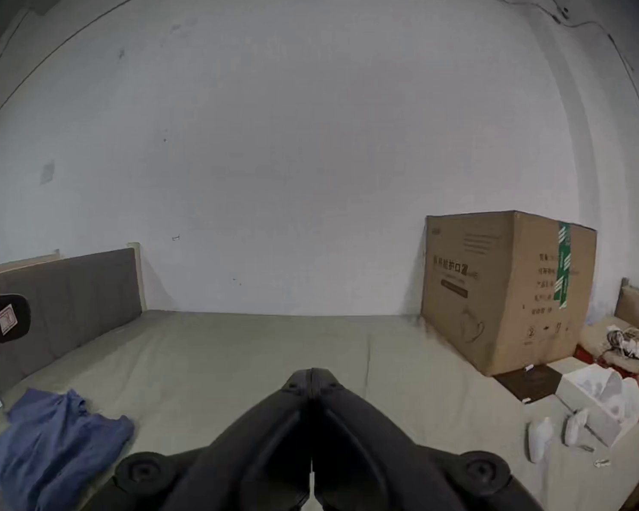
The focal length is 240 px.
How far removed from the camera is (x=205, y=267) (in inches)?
44.44

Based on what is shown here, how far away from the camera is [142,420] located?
36.3cm

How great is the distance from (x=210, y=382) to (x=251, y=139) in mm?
1040

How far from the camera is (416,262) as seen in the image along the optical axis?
44.82 inches

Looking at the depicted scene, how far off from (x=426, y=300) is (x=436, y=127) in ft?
2.866

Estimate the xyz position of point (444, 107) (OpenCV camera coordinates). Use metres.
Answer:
(0.656, -0.781, 1.025)

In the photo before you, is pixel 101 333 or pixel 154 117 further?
pixel 154 117

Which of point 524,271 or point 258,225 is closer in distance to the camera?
point 524,271

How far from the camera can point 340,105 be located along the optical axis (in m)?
1.047

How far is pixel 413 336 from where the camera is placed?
89.8cm

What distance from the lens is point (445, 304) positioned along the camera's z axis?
2.979 feet

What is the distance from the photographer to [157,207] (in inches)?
42.94

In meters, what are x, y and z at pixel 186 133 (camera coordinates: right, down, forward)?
(-0.684, -0.652, 1.051)

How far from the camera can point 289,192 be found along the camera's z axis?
1100 mm

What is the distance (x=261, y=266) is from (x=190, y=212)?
456 mm

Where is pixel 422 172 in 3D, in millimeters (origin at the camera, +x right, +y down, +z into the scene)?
(501, -409, 1085)

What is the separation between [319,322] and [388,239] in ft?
1.648

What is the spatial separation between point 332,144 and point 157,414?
1199mm

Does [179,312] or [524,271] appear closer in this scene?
[524,271]

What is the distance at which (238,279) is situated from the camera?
1.137 meters

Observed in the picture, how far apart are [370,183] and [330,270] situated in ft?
1.485

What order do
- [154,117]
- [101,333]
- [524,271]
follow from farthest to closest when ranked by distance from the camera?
[154,117]
[101,333]
[524,271]

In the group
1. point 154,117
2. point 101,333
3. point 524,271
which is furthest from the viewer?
point 154,117
